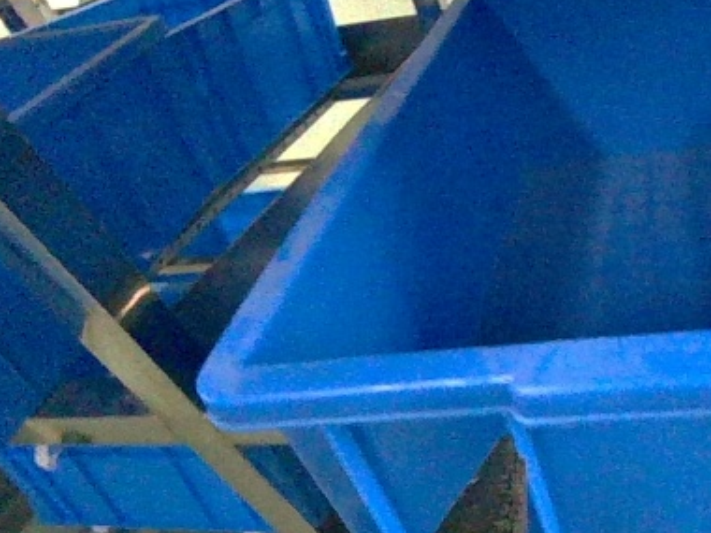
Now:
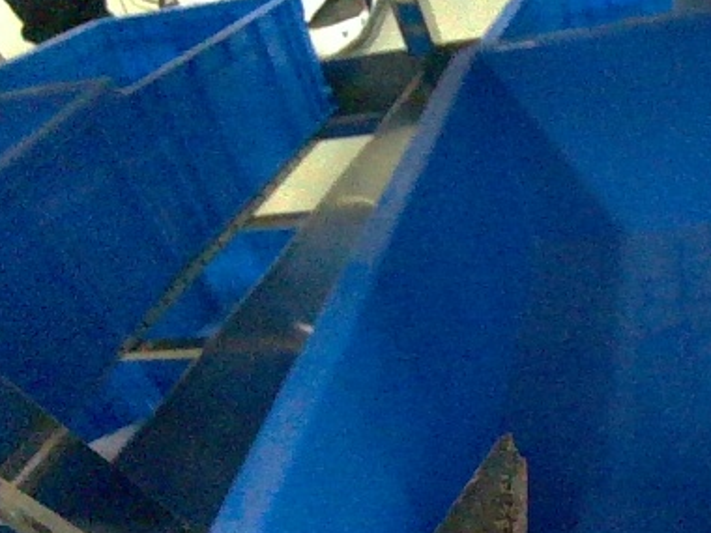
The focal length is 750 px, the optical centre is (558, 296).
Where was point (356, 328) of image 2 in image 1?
[371, 160]
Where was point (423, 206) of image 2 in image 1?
[426, 94]
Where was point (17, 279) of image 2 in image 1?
[83, 176]
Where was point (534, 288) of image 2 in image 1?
[522, 198]
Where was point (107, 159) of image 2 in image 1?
[155, 87]
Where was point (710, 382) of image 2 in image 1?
[666, 262]
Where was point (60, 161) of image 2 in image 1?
[118, 82]
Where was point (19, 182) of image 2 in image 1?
[86, 94]
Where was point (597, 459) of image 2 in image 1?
[568, 318]
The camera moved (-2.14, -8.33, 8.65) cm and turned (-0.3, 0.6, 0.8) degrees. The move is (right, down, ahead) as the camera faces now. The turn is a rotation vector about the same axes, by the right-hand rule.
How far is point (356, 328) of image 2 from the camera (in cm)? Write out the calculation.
Same point in image 1: (371, 160)
Lens distortion: small
Corrected for the turn = (371, 160) rotated by (0.3, -0.6, -0.8) degrees = (361, 158)
Parallax in y = 158 − 328 = -170 px
Pixels from centre = 158 − 296 = -138 px
Depth = (focal length × move down − pixels from centre × move ahead) ÷ parallax = (750 × (-8.33) − (-138) × 8.65) ÷ (-170) = (-6247.5 − (-1193.7)) ÷ (-170) = -5053.8 ÷ (-170) = 29.7 cm
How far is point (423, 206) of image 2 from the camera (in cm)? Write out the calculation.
Same point in image 1: (426, 94)
Lens distortion: small
Corrected for the turn = (426, 94) rotated by (0.3, -0.6, -0.8) degrees = (415, 91)
Parallax in y = 91 − 206 = -115 px
Pixels from centre = 91 − 296 = -205 px
Depth = (focal length × move down − pixels from centre × move ahead) ÷ parallax = (750 × (-8.33) − (-205) × 8.65) ÷ (-115) = (-6247.5 − (-1773.25)) ÷ (-115) = -4474.25 ÷ (-115) = 38.9 cm
